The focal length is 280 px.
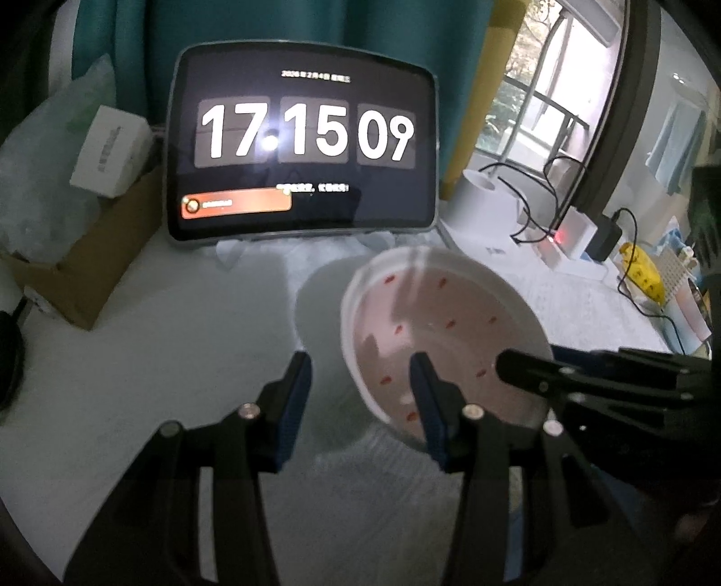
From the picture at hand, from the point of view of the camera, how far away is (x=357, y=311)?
132 millimetres

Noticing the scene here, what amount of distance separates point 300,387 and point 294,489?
61 mm

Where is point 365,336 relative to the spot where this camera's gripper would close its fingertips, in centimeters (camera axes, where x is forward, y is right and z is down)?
(1.9, 0.4, -1.0)

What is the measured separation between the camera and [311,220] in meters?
0.22

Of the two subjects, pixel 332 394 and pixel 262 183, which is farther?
pixel 262 183

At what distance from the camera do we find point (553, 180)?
66.72 inches

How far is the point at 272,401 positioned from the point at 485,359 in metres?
0.14

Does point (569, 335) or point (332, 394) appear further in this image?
point (569, 335)

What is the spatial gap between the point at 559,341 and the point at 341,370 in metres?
0.21

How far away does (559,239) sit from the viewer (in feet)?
0.98

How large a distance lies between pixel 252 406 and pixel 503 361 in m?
0.13

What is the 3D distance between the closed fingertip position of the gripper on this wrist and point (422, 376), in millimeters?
38

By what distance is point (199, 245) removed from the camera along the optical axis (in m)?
0.20

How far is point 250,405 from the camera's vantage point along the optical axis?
0.08 meters

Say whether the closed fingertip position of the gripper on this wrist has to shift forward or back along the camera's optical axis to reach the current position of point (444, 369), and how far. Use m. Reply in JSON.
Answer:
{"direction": "forward", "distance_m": 0.037}

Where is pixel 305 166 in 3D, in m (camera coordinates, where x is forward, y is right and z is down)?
(0.204, -0.042, -0.100)

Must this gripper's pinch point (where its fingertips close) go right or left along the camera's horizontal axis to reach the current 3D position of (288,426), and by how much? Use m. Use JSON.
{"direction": "left", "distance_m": 0.022}

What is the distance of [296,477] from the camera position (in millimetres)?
111

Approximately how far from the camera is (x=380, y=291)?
0.16 meters

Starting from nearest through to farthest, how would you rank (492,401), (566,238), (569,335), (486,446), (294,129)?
(486,446), (492,401), (294,129), (569,335), (566,238)

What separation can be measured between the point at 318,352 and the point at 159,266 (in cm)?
15.0

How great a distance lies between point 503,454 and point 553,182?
2.44m

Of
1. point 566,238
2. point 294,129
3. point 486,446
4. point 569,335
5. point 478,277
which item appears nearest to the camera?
point 486,446

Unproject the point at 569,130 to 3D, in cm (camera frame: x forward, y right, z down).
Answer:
(146.5, 174.0, -131.2)

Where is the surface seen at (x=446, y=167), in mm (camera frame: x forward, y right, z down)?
(295, 106, -148)

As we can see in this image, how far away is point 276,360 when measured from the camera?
0.15 metres
